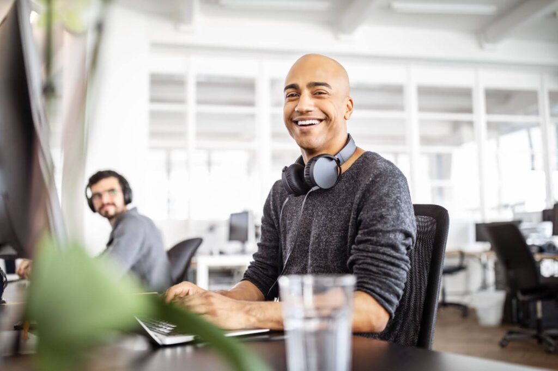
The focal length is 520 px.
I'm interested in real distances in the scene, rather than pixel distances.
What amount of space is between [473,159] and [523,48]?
1.69 m

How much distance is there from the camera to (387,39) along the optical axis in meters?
6.74

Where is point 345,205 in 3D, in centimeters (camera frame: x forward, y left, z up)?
(124, -16, -5)

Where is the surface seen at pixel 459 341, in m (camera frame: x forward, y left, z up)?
(4.27, -1.49, -1.30)

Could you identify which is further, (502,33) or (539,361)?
(502,33)

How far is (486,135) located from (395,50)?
6.14 ft

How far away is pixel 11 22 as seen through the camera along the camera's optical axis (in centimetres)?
23

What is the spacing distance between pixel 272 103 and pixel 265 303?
8872mm

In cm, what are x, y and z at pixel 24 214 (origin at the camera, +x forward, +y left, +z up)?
(22, 11, -1)

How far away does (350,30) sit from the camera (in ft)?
20.9

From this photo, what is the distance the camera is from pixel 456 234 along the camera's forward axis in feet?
21.1

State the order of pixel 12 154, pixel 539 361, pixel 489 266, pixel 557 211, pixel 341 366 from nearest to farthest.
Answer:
pixel 12 154 → pixel 341 366 → pixel 539 361 → pixel 557 211 → pixel 489 266

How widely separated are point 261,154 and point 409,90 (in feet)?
7.38

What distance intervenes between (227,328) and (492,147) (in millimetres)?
7420

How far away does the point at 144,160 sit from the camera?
6078 millimetres

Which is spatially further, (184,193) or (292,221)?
(184,193)

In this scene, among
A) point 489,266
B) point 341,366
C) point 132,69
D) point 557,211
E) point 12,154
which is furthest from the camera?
point 489,266

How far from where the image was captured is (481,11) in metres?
6.17

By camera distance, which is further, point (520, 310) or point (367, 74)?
point (367, 74)

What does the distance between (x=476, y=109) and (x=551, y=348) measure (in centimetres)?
425

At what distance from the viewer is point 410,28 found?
6.80 meters

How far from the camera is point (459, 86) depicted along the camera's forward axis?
720 cm

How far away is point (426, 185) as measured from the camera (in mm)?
7242
